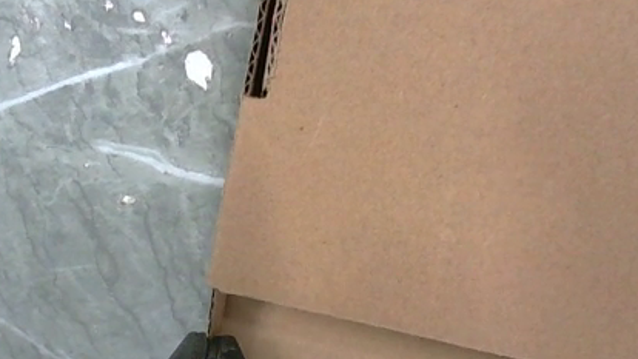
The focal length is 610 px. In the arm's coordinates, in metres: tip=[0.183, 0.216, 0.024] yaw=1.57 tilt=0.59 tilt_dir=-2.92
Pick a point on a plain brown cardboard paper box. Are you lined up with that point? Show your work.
Plain brown cardboard paper box: pixel (467, 225)
Where the gripper would land: (232, 315)
Error right in the image ≈ 0.051 m
Error up in the image ≈ 0.034 m
Image right, in the arm's axes = (cos(yaw), sin(yaw)) = (cos(1.57), sin(1.57)) = (0.001, 1.000)
Image up, in the arm's axes = (-sin(yaw), cos(yaw)) = (-1.000, 0.001)
Move = error right × image right + error up × image up = 0.051 × (0.001, 1.000) + 0.034 × (-1.000, 0.001) = (-0.034, 0.051) m
Goal = tip + move = (0.183, 0.216) + (-0.034, 0.051) = (0.149, 0.267) m
Length of the move = √((-0.034)² + 0.051²) = 0.061 m
Lined up (within 0.02 m)? 0.061 ≥ 0.02, so no
